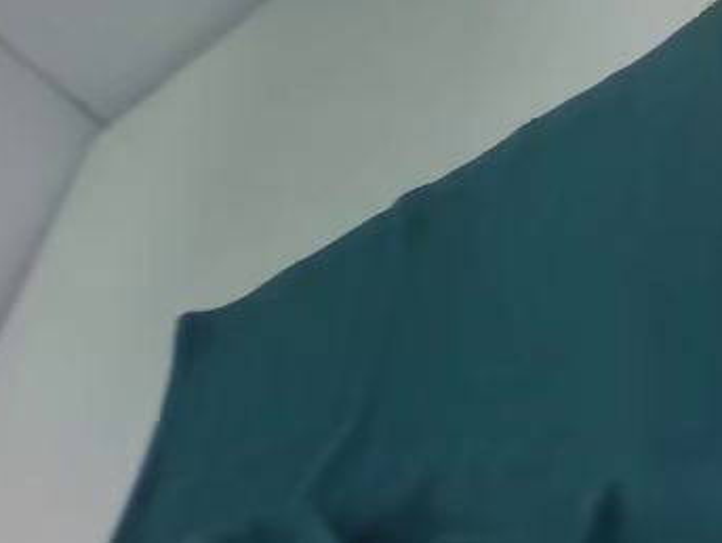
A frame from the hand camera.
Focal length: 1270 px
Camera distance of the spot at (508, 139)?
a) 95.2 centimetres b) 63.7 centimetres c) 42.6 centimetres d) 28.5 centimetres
b

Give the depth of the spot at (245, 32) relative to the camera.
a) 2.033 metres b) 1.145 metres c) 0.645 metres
b

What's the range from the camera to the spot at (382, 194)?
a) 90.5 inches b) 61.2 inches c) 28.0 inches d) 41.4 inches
c

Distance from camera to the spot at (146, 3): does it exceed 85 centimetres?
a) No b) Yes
b

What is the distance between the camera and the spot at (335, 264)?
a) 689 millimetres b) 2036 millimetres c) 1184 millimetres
a

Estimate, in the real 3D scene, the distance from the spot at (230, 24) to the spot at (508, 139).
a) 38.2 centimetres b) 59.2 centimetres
b

